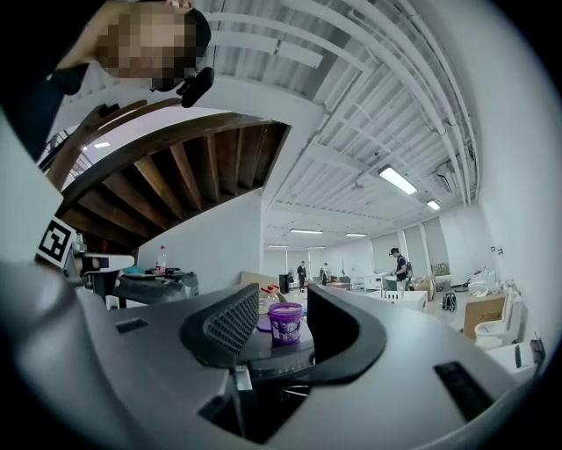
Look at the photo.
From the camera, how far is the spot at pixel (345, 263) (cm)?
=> 543.7 cm
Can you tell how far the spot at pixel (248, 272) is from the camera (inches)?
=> 68.0 in
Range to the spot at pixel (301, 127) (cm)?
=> 104.0 cm
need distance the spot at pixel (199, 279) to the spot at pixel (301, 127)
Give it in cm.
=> 204.8 cm
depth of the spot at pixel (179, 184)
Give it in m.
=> 1.070 m
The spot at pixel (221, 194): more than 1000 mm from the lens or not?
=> yes
